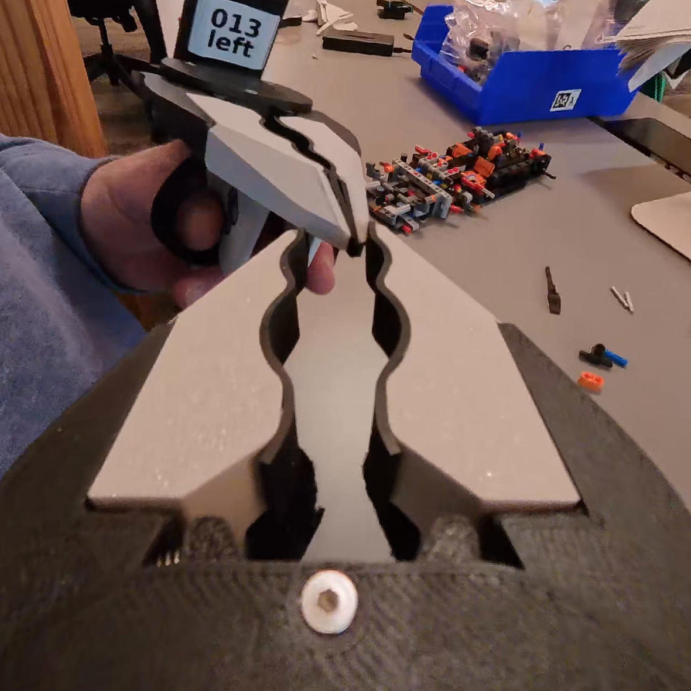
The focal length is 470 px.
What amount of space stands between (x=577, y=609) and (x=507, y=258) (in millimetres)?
424

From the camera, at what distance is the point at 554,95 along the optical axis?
61.7cm

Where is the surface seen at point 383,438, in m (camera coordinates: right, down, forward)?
(0.006, 0.013, 0.076)

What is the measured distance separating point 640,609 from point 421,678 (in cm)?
2.7

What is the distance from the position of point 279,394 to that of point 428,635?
4.0cm

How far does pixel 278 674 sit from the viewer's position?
1.95 inches

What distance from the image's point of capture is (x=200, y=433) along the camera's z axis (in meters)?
0.074

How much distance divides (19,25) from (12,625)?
26.97 inches

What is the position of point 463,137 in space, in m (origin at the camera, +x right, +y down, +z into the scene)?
(0.158, -0.281, 0.595)

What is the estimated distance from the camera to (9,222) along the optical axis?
0.226m

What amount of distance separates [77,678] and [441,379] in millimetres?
60

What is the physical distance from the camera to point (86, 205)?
24.4 cm

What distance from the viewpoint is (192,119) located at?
151 mm

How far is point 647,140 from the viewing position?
25.20 inches

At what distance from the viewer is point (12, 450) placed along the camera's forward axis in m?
0.201

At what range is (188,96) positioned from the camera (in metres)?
0.171

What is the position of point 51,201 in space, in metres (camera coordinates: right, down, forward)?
(-0.163, -0.082, 0.249)
